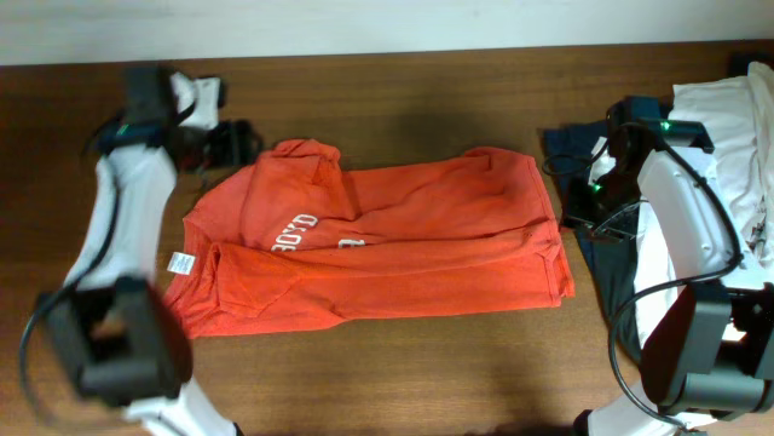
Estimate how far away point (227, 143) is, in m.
0.756
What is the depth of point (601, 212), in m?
0.730
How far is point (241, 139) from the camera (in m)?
0.773
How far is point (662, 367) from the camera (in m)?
0.490
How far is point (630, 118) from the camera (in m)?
0.677
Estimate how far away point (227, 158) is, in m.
0.760
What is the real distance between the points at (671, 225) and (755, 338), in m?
0.121
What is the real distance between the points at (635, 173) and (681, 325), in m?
0.205
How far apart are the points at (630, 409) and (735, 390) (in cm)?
14.1
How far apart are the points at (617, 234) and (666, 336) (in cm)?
30.6
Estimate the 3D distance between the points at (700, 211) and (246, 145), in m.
0.561
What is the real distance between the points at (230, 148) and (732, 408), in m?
0.641
